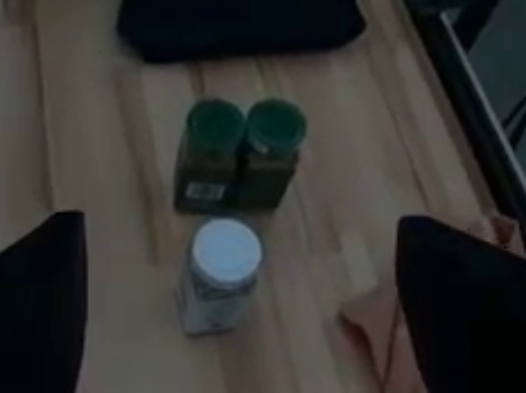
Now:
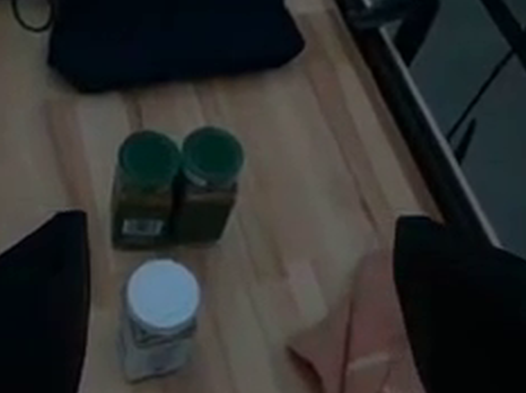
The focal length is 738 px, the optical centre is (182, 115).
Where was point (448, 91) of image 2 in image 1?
[504, 80]
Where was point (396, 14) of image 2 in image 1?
[456, 2]
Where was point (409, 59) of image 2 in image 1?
[468, 46]
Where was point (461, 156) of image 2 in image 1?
[516, 144]
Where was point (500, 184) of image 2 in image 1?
out of view
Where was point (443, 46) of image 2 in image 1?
[496, 41]
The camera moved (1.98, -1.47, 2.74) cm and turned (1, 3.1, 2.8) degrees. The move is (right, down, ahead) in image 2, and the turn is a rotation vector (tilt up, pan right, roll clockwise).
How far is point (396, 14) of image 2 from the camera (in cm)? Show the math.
Same point in image 1: (456, 2)
Lens distortion: small
Corrected for the turn = (456, 2) rotated by (-1, -3.1, -2.8) degrees = (405, 5)
Parallax in x = 405 − 396 = 9 px, too small to triangulate
Depth by eye ≈ 75.4 cm
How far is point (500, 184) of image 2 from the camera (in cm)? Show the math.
Same point in image 1: out of view, so can't triangulate
Depth by eye ≈ 174.4 cm
